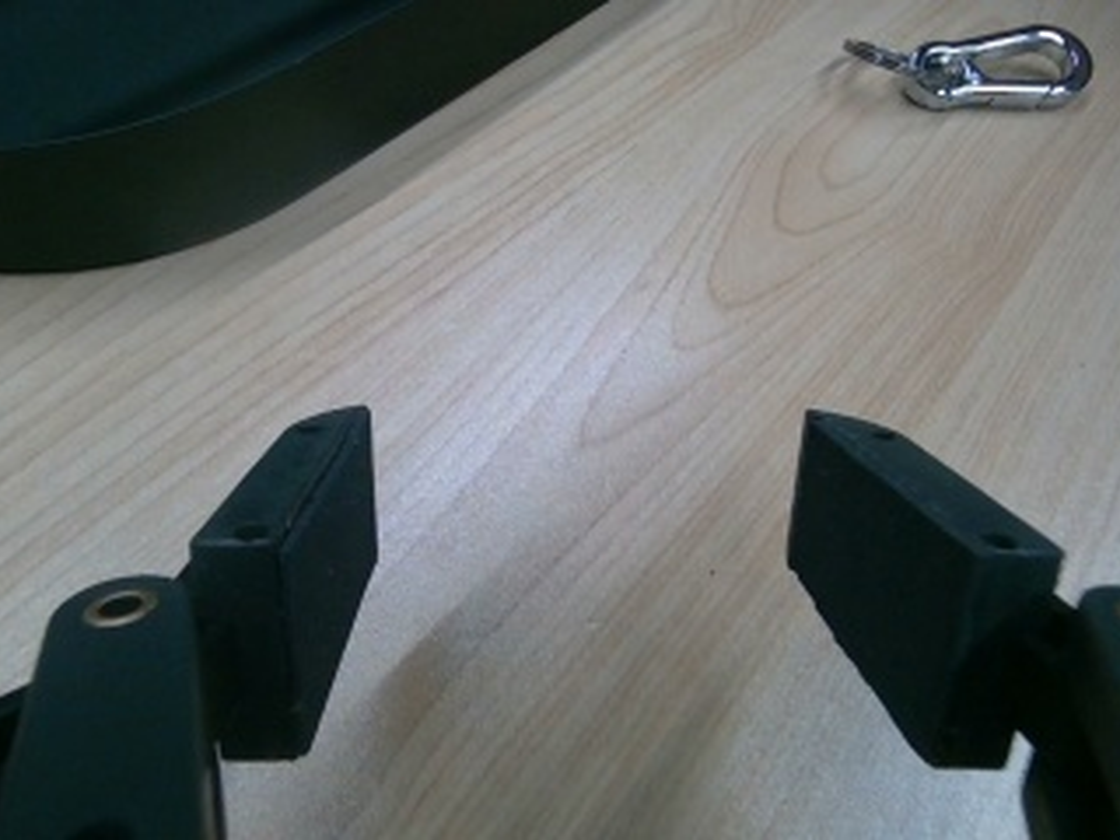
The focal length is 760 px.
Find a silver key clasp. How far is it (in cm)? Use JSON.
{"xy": [946, 85], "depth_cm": 19.3}
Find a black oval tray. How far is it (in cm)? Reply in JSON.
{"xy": [131, 99], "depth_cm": 19.7}
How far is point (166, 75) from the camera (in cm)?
20.3
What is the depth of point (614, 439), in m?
0.140
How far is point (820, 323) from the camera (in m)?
0.155
